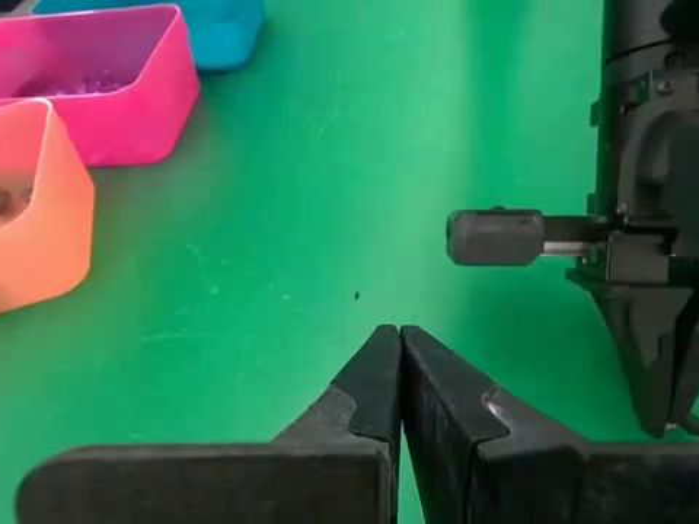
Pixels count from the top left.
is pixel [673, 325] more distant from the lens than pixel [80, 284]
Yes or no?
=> No
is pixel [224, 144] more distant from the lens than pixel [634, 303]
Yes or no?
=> Yes
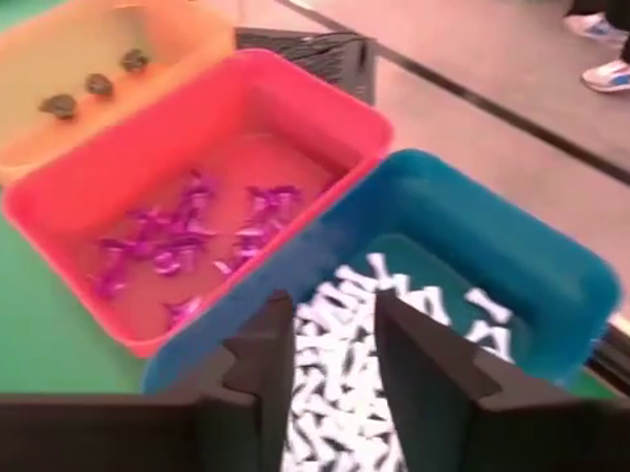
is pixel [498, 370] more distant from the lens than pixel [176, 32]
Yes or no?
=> No
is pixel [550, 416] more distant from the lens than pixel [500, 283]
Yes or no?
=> No
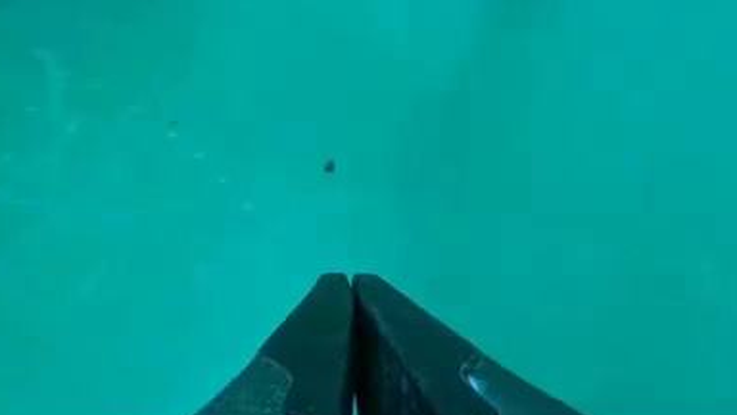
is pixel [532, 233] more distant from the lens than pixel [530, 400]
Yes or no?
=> Yes
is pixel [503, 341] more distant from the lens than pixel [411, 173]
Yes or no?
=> No
